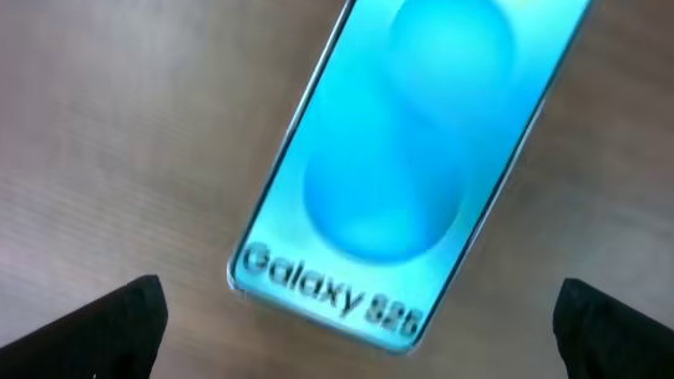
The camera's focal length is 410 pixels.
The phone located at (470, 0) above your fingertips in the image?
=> Yes.
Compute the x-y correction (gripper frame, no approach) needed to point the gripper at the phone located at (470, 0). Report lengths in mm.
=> Right by 33 millimeters and up by 60 millimeters.
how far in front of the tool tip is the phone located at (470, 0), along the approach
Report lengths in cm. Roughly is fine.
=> ~6 centimeters.
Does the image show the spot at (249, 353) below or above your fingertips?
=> Below.
